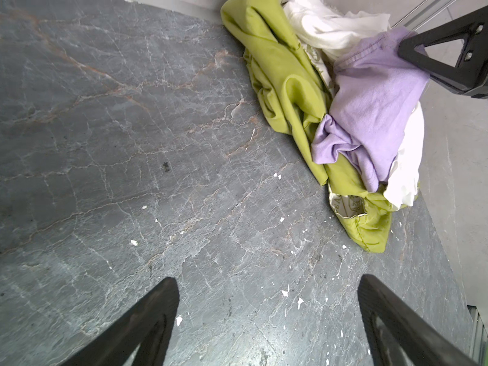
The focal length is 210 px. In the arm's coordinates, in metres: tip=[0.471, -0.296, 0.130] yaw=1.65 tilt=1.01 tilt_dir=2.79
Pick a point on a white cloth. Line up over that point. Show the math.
White cloth: pixel (330, 31)
Where the gripper would land: (195, 283)
Error right in the picture ≈ 0.110 m
Error up in the picture ≈ 0.285 m
Picture right, in the arm's axes = (cos(yaw), sin(yaw)) = (cos(1.65), sin(1.65)) = (-0.079, 0.997)
Picture up, in the arm's axes = (-sin(yaw), cos(yaw)) = (-0.997, -0.079)
Move = error right × picture right + error up × picture up = 0.110 × (-0.079, 0.997) + 0.285 × (-0.997, -0.079) = (-0.293, 0.087) m
New position = tip + move = (0.471, -0.296) + (-0.293, 0.087) = (0.178, -0.209) m
Length of the move = √((-0.293)² + 0.087²) = 0.306 m
Lined up before the move (within 0.02 m)? 0.306 ≥ 0.02, so no
